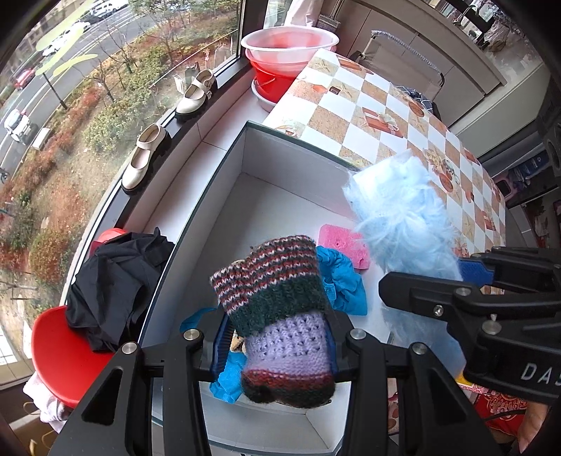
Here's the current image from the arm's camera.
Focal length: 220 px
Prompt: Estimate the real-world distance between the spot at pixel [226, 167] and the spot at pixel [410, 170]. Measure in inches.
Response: 5.9 inches

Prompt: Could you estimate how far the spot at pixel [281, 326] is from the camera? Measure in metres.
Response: 0.075 metres

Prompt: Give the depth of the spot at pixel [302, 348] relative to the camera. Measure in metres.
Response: 0.069 metres

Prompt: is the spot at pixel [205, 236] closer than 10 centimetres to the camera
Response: no

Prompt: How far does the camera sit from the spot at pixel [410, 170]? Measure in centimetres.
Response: 8.6 centimetres

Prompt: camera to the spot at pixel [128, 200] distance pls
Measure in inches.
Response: 22.7 inches

